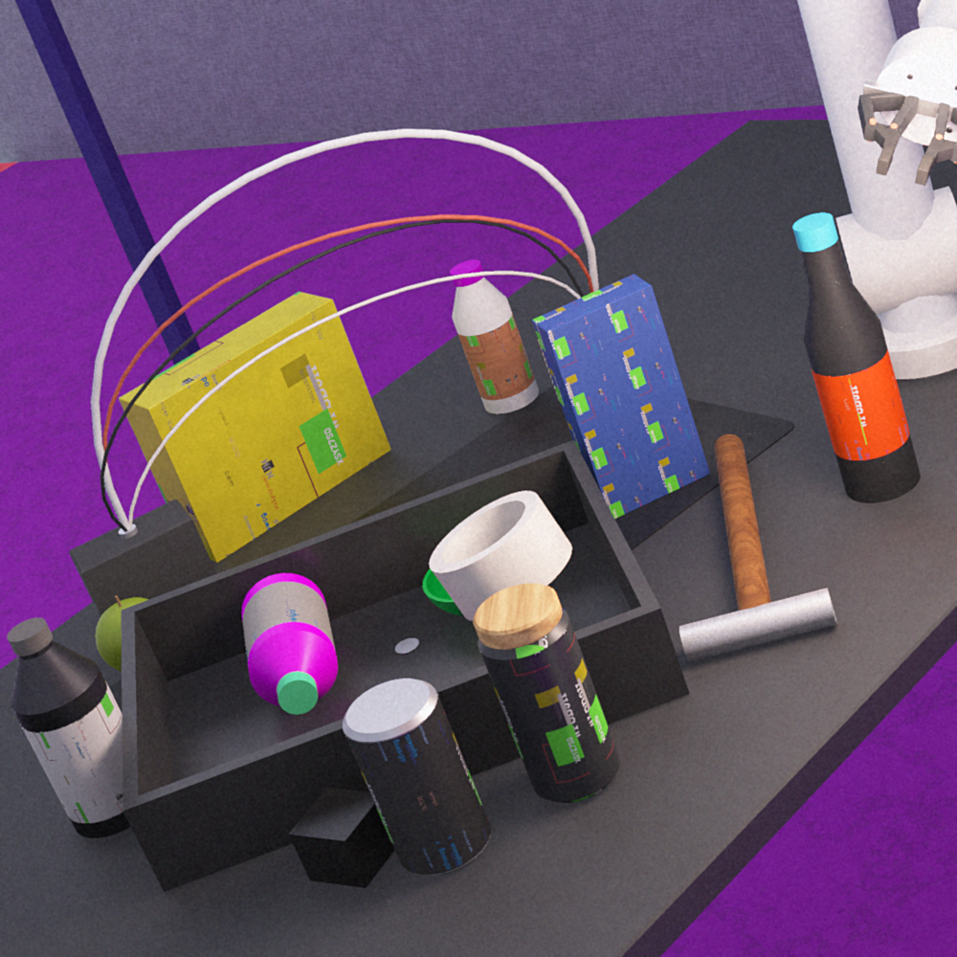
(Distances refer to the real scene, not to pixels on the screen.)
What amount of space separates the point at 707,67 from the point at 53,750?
3432 mm

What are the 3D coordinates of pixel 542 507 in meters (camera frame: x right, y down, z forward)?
(0.048, 0.022, 1.559)

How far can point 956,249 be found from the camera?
171.1cm

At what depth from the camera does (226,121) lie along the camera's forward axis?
571.6 cm

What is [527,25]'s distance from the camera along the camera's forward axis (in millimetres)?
4884

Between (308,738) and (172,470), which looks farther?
(172,470)

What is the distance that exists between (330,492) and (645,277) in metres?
0.438

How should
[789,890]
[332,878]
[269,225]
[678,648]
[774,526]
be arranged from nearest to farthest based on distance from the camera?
[332,878], [678,648], [774,526], [789,890], [269,225]

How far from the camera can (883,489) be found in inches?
62.94

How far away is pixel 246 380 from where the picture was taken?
1.869 m

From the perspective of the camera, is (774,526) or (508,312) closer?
(774,526)

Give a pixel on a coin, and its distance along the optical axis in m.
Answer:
(407,646), 1.635 m

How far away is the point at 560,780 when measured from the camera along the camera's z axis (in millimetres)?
1380

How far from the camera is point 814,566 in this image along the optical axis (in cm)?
155.6

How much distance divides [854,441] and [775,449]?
0.156 m

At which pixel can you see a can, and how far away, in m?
[417, 776], 1.332 m

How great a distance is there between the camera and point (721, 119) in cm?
464.8

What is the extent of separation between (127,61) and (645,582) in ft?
15.341

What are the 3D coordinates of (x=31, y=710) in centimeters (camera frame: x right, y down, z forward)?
(-32.7, 16.9, 149.6)
